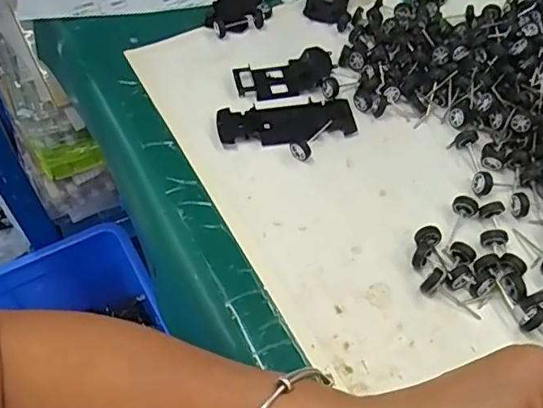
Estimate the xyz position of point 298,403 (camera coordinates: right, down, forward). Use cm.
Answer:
(1.3, 9.4, 25.4)

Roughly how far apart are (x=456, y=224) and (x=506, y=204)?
45 millimetres

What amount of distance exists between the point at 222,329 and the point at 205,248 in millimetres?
69

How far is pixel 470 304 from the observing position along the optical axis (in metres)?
0.40

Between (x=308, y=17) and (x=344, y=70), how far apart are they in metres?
0.11

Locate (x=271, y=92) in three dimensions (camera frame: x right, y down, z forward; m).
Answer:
(0.000, -0.109, 0.542)

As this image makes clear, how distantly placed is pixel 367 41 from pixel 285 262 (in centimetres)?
27.6

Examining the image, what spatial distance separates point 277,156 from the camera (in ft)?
1.61

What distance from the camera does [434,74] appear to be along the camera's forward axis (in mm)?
530

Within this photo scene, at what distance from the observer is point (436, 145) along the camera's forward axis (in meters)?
0.50

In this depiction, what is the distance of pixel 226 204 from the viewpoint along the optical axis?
45.4cm

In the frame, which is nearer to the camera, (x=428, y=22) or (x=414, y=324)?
(x=414, y=324)

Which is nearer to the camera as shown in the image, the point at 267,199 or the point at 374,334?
the point at 374,334

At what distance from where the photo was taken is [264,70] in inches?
22.04

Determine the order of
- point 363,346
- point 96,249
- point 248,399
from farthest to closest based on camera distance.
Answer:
point 96,249
point 363,346
point 248,399

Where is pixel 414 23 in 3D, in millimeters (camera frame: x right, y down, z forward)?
(153, -193, 595)

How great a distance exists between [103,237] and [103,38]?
46.8cm

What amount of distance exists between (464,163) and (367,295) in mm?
169

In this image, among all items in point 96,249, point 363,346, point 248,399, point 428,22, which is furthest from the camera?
point 96,249

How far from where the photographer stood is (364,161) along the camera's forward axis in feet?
1.61

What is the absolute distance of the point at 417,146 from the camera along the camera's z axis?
50.4 cm

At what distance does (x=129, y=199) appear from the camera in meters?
1.03

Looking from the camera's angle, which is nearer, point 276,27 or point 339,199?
point 339,199
